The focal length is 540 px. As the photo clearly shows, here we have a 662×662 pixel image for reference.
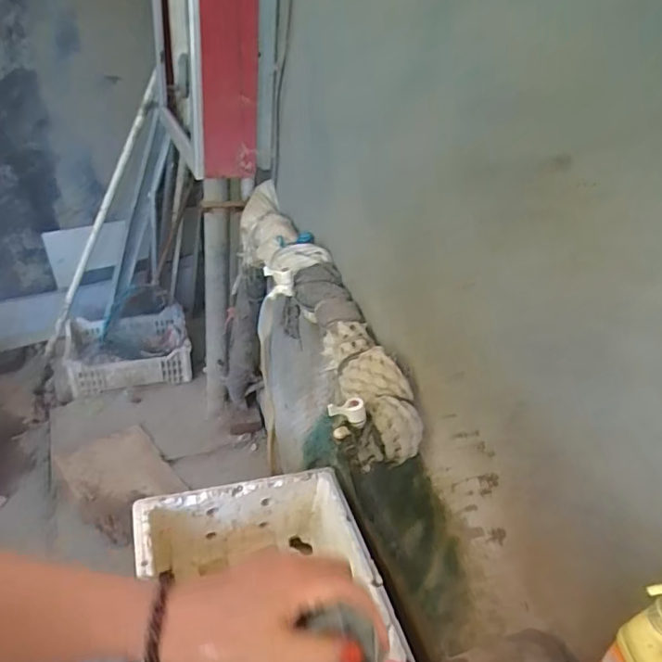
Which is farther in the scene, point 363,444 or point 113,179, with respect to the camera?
point 113,179

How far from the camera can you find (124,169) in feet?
7.116

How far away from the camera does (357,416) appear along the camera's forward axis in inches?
34.71

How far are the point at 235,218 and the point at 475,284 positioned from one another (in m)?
1.094

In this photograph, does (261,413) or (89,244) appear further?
(89,244)

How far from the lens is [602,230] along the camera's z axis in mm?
566

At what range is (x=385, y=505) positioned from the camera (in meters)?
1.178

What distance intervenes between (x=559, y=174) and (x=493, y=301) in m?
0.191

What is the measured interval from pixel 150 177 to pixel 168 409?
2.956 feet

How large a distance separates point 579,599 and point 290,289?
2.542 ft

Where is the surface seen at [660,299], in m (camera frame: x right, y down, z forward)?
(0.310, -0.029, 0.510)

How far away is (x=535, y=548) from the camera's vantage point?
2.383 ft

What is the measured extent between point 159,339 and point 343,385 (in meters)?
1.577

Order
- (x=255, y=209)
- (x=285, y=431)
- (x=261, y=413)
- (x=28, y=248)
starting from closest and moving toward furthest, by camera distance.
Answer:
(x=255, y=209) → (x=285, y=431) → (x=261, y=413) → (x=28, y=248)

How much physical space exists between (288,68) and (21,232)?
1460mm

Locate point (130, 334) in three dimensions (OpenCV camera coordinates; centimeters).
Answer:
(-87.0, 1.4, 235.3)

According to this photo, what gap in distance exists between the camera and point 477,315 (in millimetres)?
763

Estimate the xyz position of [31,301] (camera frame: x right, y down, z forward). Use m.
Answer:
(-1.255, -0.122, 2.273)

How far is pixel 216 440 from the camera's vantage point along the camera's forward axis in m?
1.995

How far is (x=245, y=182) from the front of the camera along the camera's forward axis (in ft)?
5.352

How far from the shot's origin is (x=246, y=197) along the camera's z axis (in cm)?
170.3

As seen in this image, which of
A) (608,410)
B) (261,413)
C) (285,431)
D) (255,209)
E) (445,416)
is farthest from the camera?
(261,413)

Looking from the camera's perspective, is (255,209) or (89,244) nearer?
(255,209)
